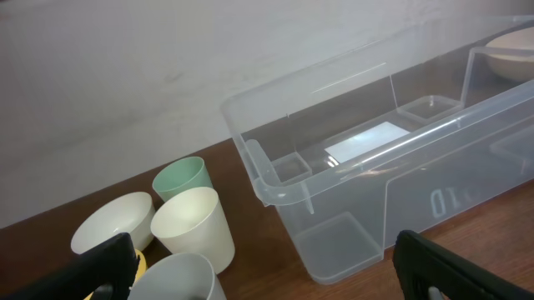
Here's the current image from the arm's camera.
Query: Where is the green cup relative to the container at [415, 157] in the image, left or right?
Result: left
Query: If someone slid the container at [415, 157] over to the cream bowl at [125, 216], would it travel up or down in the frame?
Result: down
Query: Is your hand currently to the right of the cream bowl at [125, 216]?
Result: Yes.
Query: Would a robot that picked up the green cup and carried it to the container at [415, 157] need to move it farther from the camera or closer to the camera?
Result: closer
